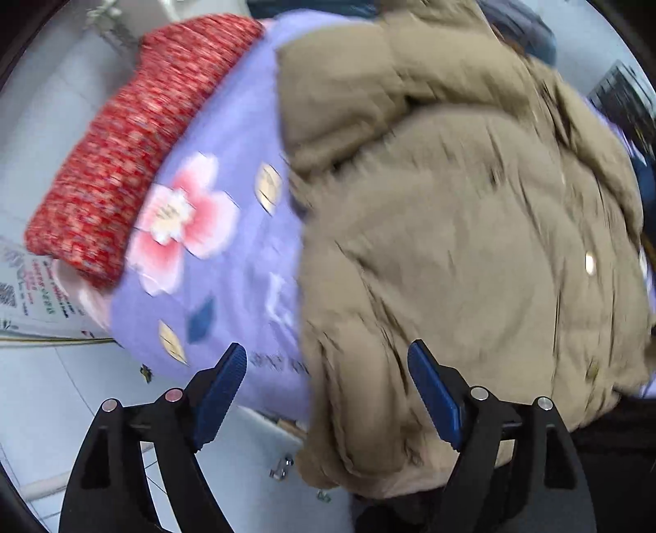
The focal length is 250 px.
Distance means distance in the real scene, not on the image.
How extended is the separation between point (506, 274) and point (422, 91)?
160 mm

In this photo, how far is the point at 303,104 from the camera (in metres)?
0.178

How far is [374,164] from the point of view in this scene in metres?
0.186

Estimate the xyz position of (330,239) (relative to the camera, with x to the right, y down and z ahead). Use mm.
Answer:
(2, -26, 177)

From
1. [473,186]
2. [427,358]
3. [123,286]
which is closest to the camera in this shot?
[427,358]

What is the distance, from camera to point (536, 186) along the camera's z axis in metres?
0.158

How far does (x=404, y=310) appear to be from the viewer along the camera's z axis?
156 mm

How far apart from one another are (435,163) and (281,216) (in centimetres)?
14.5

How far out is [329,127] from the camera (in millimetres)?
176

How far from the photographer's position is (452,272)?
149 millimetres

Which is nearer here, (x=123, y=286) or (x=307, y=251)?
(x=307, y=251)

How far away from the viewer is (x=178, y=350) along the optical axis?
0.213 m

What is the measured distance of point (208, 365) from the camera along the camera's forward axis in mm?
208

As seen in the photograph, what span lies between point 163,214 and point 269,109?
18.1cm

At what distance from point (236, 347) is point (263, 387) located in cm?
12.1

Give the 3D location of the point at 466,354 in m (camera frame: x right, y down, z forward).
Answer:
(0.090, 0.051, 0.140)

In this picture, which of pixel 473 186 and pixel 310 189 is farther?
pixel 310 189
